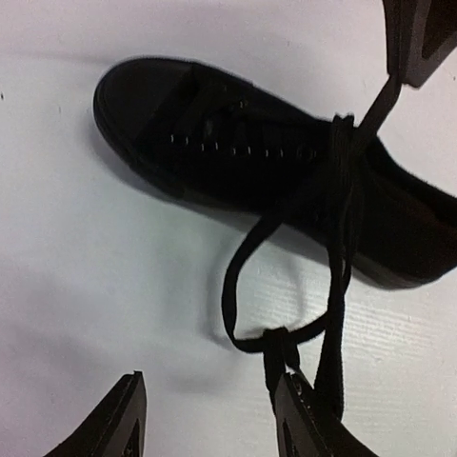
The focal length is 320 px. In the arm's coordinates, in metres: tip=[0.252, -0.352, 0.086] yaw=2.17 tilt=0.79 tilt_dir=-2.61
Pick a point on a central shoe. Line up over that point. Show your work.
Central shoe: pixel (216, 142)
Going straight down, the gripper lands at: (207, 363)
Error right in the image ≈ 0.003 m
Error up in the image ≈ 0.111 m
Image right, in the arm's axes = (cos(yaw), sin(yaw)) = (cos(2.17), sin(2.17)) = (-0.564, 0.826)
Image up, in the arm's axes = (-sin(yaw), cos(yaw)) = (-0.826, -0.564)
Move = error right * image right + error up * image up = 0.003 * (-0.564, 0.826) + 0.111 * (-0.826, -0.564) = (-0.093, -0.060) m
Target = tip + move = (0.252, -0.352) + (-0.093, -0.060) = (0.159, -0.412) m
Distance to move = sqrt((-0.093)^2 + (-0.060)^2) = 0.111 m
Lined up already (within 0.02 m)? 0.111 >= 0.02, so no
